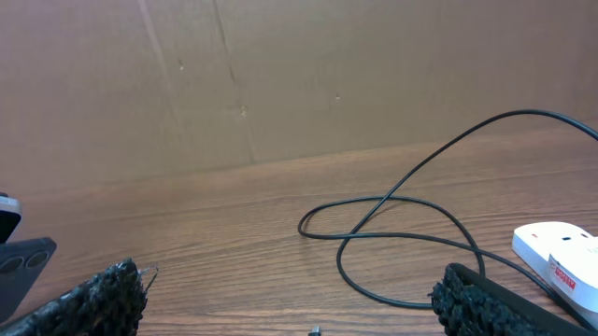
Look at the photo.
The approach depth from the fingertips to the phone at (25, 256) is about 0.09 metres.
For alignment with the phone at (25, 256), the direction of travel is left.
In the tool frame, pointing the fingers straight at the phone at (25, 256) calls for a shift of 0.19 metres to the left and 0.07 metres down.
